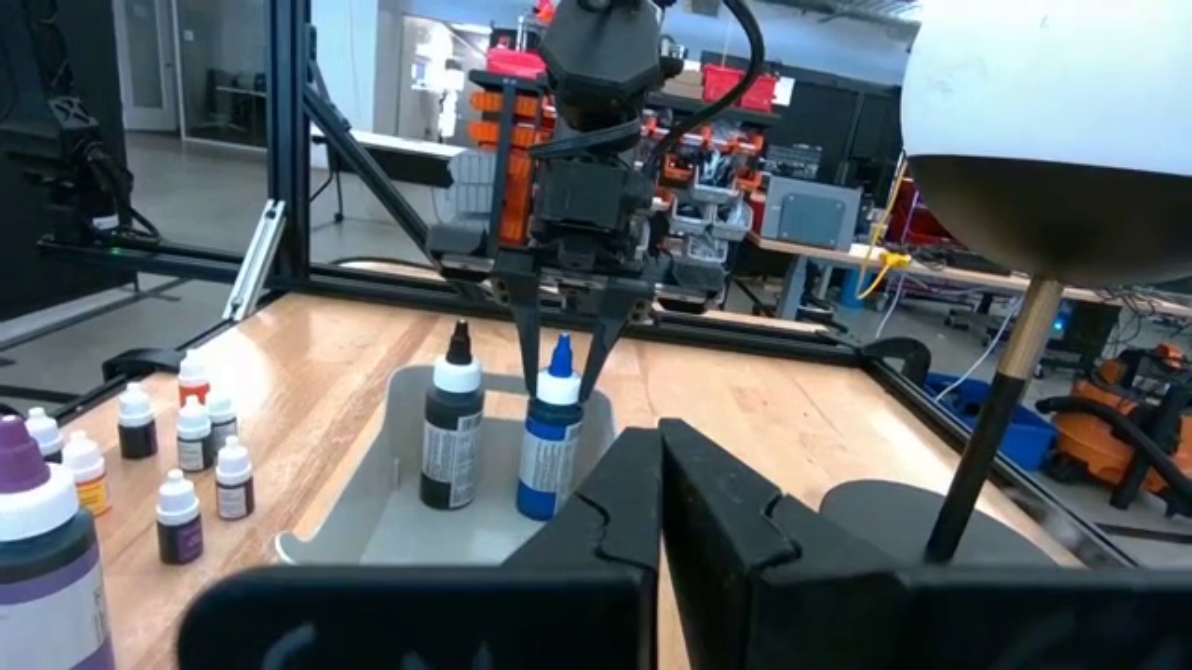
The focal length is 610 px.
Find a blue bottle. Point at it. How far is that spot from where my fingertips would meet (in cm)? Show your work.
Where the fingertips would meet: pixel (657, 441), depth ≈ 10.9 cm
Blue bottle: pixel (546, 453), depth ≈ 36.6 cm
Ahead = object depth − fingertip depth = 36.6 − 10.9 = 25.7 cm
Right of the fingertips ≈ -4.2 cm
Down from the fingertips ≈ 5.1 cm
Straight-line distance = √(ahead² + right² + down²) = √(25.7² + (-4.2)² + 5.1²) = 26.5 cm
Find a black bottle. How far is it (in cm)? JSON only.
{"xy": [451, 442], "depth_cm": 35.8}
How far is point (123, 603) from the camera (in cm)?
27.9
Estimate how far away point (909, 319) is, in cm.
416.6
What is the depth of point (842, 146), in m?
4.485
